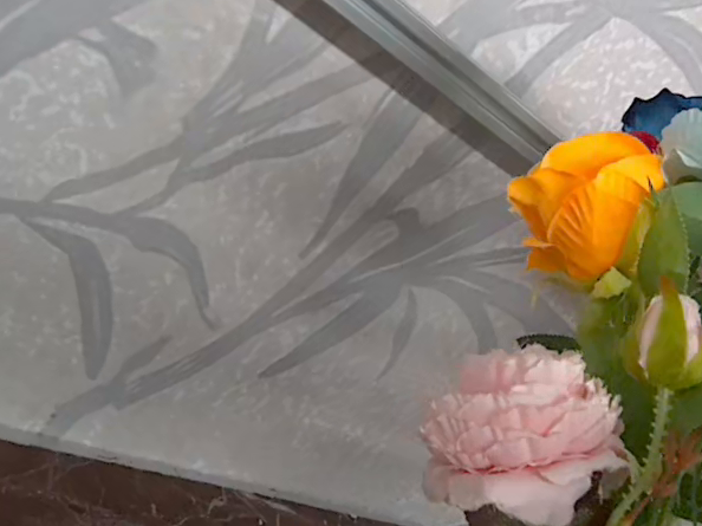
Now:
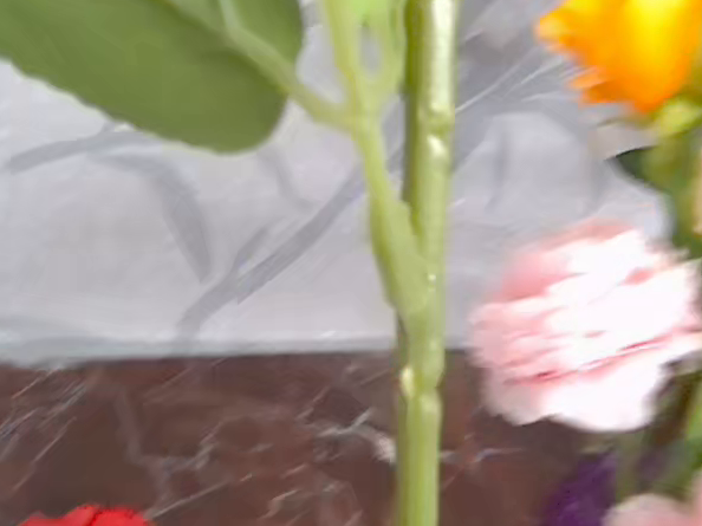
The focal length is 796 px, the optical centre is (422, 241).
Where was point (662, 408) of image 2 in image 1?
[579, 523]
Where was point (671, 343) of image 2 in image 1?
[601, 456]
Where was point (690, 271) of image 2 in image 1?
[613, 403]
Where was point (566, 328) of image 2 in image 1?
[519, 424]
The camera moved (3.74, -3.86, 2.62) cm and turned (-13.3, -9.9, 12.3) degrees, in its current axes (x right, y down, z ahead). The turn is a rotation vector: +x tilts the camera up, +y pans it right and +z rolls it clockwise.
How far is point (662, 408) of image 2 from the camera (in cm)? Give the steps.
Same point in image 1: (579, 523)
Lens distortion: small, but non-square pixels can throw off triangulation
Depth ≈ 24.3 cm
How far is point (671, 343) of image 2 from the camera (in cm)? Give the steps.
Same point in image 1: (601, 456)
Lens distortion: small, but non-square pixels can throw off triangulation
Depth ≈ 22.4 cm
